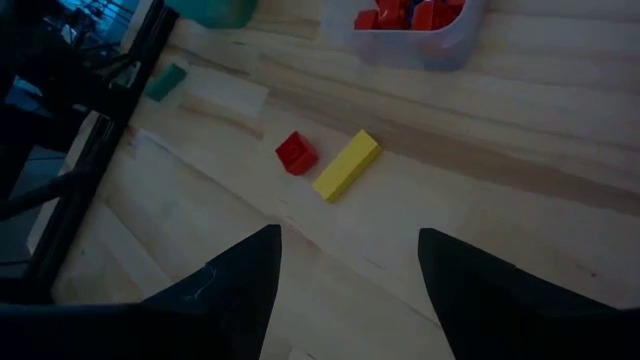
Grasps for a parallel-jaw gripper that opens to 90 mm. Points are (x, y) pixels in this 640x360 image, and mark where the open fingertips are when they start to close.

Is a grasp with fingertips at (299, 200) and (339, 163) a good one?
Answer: No

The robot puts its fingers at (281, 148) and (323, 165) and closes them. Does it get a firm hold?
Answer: Yes

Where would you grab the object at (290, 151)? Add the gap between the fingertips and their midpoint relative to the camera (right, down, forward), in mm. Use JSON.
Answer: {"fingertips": [[283, 174], [320, 138]], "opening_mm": 56, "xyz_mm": [-23, -27, 346]}

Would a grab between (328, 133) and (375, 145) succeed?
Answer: No

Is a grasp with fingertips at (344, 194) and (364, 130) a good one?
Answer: No

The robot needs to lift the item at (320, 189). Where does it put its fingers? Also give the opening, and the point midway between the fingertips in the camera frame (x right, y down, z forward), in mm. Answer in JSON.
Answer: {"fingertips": [[335, 154], [363, 184]], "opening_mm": 47, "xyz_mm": [24, -13, 315]}

